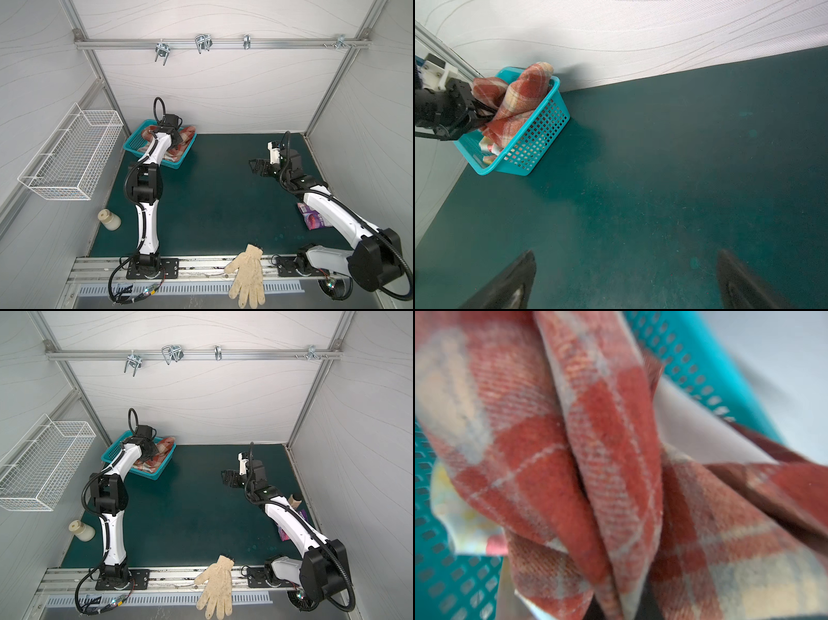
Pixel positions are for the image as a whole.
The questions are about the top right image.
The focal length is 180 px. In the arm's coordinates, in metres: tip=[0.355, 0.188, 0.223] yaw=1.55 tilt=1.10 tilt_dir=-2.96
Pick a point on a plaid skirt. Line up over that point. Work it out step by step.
Plaid skirt: pixel (522, 94)
Going straight down, the gripper lands at: (677, 277)
Offset right in the picture: about -0.243 m
Offset up in the picture: about 0.307 m
Picture right, in the arm's axes = (cos(yaw), sin(yaw)) = (cos(1.55), sin(1.55)) = (0.021, 1.000)
Picture up, in the arm's axes = (-sin(yaw), cos(yaw)) = (-1.000, 0.021)
Move = offset right * picture right + offset up * picture up = -0.243 * (0.021, 1.000) + 0.307 * (-1.000, 0.021) = (-0.312, -0.237) m
New position = tip + move = (0.355, 0.188) + (-0.312, -0.237) = (0.043, -0.049) m
Distance to move = sqrt((-0.312)^2 + (-0.237)^2) = 0.392 m
Lined up before the move (within 0.02 m)? 0.392 >= 0.02, so no
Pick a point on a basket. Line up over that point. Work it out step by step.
Basket: pixel (529, 165)
Going straight down, the gripper lands at: (677, 277)
Offset right in the picture: about -0.324 m
Offset up in the picture: about 0.233 m
Picture right, in the arm's axes = (cos(yaw), sin(yaw)) = (cos(1.55), sin(1.55)) = (0.021, 1.000)
Picture up, in the arm's axes = (-sin(yaw), cos(yaw)) = (-1.000, 0.021)
Move = offset right * picture right + offset up * picture up = -0.324 * (0.021, 1.000) + 0.233 * (-1.000, 0.021) = (-0.240, -0.319) m
New position = tip + move = (0.355, 0.188) + (-0.240, -0.319) = (0.115, -0.131) m
Distance to move = sqrt((-0.240)^2 + (-0.319)^2) = 0.399 m
Lined up before the move (within 0.02 m)? 0.399 >= 0.02, so no
